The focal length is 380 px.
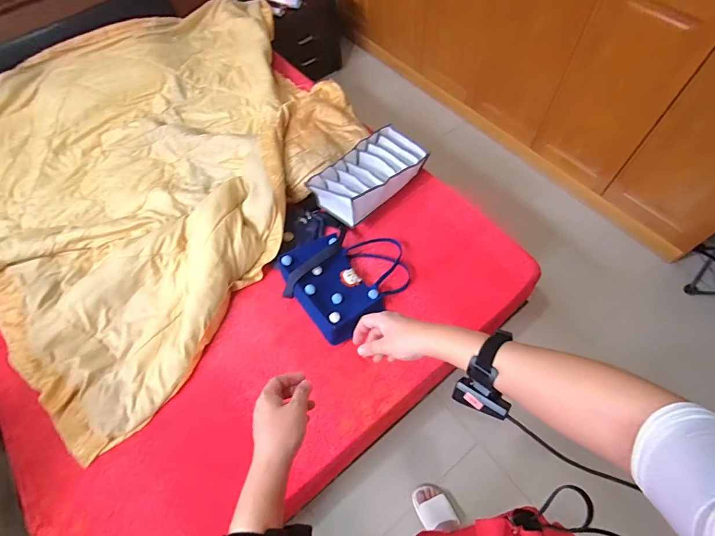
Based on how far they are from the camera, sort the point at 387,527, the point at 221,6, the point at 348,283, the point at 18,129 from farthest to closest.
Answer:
the point at 221,6 > the point at 18,129 > the point at 387,527 > the point at 348,283

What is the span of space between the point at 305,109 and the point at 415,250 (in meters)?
0.680

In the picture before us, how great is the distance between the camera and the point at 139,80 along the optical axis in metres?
1.772

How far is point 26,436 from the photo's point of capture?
1018 millimetres

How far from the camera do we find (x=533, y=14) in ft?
5.390

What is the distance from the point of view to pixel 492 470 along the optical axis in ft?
4.443

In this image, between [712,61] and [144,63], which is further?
[144,63]

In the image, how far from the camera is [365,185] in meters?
1.227

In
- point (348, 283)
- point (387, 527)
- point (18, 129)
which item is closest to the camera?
point (348, 283)

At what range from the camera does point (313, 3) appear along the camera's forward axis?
7.130 feet

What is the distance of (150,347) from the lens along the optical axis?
3.699 feet

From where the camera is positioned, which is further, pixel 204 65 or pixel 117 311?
pixel 204 65

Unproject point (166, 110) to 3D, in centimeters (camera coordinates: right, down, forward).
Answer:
(-84.2, -69.1, 168.1)

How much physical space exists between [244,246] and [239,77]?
95.5cm

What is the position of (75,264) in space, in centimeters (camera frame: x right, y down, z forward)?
(-95.2, -1.3, 129.2)

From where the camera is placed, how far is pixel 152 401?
105.2cm

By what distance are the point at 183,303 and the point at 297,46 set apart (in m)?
1.745

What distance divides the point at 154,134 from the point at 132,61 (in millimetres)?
522

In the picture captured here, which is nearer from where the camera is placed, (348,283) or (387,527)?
(348,283)

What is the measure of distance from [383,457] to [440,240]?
838 millimetres

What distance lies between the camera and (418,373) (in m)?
1.061

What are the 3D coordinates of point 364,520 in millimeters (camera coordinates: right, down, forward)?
(26, 901, 1366)

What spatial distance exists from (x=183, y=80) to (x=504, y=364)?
1.925 m
